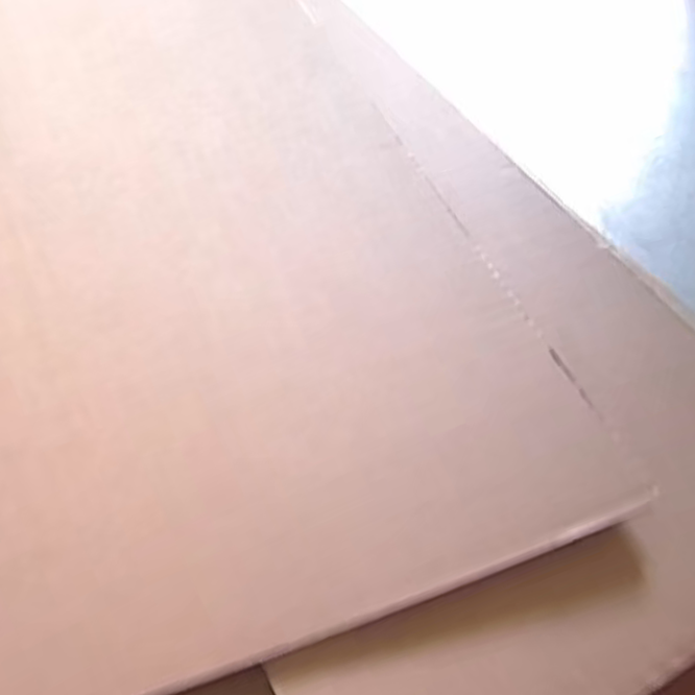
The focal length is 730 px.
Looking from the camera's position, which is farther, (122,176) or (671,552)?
(122,176)

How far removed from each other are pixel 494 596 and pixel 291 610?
85 millimetres

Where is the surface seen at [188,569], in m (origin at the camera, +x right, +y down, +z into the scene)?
(-0.065, 0.090, 0.298)

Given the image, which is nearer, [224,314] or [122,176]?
[224,314]

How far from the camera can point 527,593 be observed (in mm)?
309

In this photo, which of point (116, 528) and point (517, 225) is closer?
point (116, 528)

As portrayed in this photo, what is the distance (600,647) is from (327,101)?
39.3 cm

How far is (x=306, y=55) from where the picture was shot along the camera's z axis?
561 mm

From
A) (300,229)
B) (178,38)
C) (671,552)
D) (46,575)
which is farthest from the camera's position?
(178,38)

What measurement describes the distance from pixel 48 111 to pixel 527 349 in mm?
342

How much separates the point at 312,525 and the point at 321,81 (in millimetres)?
351

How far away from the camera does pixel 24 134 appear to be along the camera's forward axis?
0.463m

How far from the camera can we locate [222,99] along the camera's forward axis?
20.29 inches

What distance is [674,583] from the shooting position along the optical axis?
322 millimetres

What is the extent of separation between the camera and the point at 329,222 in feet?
1.469

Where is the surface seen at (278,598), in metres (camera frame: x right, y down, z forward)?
(-0.028, 0.102, 0.295)

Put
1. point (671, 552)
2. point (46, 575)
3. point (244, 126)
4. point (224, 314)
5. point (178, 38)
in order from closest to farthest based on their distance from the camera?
point (46, 575) → point (671, 552) → point (224, 314) → point (244, 126) → point (178, 38)

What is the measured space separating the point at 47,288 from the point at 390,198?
0.210 metres

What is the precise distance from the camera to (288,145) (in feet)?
1.617

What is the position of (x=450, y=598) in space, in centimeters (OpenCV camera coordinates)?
(4.3, 10.4, 30.3)

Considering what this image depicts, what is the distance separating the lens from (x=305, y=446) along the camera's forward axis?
34.5 cm

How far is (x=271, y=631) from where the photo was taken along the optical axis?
28.6 centimetres
